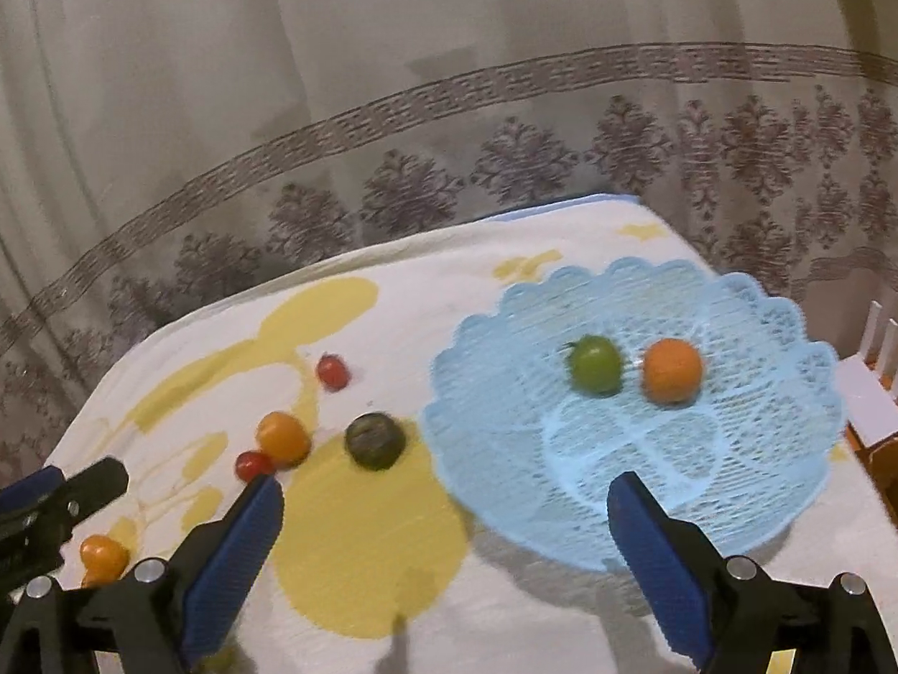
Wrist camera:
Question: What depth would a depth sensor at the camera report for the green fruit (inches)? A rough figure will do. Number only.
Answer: 10

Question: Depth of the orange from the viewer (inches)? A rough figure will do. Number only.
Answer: 9

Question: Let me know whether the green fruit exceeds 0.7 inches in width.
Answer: yes

